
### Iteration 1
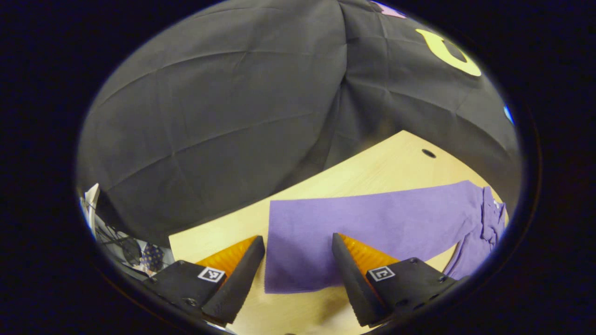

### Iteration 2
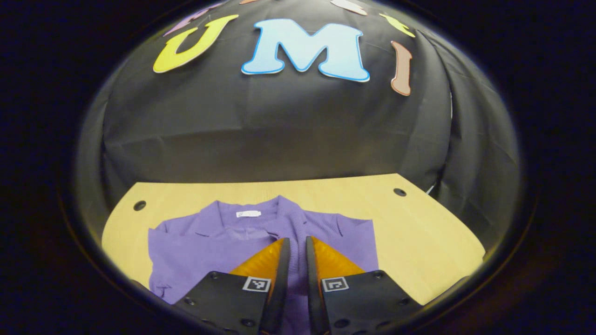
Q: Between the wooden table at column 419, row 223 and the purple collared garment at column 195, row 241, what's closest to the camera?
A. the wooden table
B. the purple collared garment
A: B
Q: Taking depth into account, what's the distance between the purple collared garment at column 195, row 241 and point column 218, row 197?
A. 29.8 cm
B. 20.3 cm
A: B
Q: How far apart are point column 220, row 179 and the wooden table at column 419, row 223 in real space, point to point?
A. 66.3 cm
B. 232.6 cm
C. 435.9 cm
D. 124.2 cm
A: A
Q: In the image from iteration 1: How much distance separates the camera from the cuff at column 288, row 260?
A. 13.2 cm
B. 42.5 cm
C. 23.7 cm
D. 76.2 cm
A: A
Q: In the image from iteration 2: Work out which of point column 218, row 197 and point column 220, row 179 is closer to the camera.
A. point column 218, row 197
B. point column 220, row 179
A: A
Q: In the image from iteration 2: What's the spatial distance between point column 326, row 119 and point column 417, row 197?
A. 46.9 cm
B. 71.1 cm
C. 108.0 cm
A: A
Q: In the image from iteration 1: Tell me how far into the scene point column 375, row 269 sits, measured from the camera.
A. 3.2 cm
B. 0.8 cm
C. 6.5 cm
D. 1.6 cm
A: C
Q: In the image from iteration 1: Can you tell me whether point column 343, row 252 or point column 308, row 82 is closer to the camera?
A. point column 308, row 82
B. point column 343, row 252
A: B
